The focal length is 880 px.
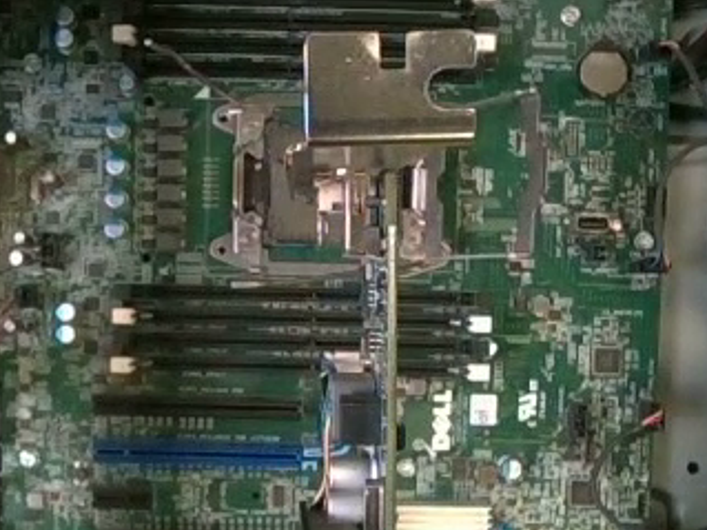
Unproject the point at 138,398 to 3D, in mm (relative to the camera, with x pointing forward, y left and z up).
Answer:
(364, 92, -57)

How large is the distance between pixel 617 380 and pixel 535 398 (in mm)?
36

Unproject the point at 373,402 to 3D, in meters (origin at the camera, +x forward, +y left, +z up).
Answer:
(0.145, -0.003, -0.023)

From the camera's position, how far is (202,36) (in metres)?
0.373

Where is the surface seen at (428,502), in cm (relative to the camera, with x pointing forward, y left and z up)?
(37.3, -3.3, -10.3)

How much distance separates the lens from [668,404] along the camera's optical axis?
396 mm

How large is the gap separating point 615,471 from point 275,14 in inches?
9.56

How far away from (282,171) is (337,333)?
0.072m

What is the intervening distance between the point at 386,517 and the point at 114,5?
29.8cm

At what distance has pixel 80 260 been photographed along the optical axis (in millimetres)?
368

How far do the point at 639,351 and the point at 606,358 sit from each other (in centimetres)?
1.5

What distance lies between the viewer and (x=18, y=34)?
0.371 metres

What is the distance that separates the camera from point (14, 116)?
369mm

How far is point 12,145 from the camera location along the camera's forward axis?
365 mm

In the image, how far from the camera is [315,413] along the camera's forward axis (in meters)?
0.371

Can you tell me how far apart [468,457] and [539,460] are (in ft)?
0.101

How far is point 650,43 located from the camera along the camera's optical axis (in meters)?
0.387

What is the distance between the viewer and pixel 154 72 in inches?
14.67
